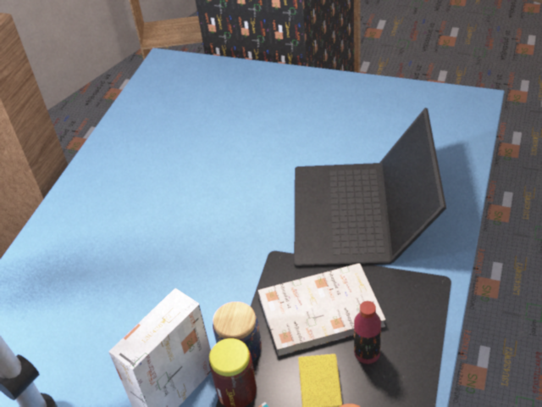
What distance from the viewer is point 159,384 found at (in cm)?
133.6

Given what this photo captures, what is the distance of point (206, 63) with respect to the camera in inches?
86.62

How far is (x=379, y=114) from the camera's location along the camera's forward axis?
77.61 inches

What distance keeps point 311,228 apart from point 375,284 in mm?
205

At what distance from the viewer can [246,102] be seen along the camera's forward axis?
2056 mm

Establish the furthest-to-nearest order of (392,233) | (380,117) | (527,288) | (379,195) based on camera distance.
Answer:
(527,288), (380,117), (379,195), (392,233)

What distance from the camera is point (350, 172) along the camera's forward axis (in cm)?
181.0

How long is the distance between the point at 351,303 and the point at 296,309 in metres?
0.111

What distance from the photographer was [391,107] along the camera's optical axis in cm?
198.9

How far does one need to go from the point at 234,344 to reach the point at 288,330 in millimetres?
170

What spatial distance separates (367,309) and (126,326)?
0.520 metres

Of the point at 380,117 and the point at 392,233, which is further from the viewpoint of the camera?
the point at 380,117

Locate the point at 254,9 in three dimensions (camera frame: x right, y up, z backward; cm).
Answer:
(-4.8, 56.5, -219.5)

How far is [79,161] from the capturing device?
194.3cm

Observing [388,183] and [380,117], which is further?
[380,117]

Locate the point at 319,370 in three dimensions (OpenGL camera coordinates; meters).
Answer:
(0.092, -0.315, -1.418)

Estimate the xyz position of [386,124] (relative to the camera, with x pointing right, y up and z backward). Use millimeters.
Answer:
(299, 205, -1943)

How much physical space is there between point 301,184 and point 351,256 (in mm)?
253

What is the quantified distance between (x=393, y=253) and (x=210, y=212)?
0.446m

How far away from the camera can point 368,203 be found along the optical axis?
1.732 meters

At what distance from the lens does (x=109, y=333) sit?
1557mm

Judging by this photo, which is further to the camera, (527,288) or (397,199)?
(527,288)

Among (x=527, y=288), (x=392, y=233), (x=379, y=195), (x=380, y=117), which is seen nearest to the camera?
(x=392, y=233)
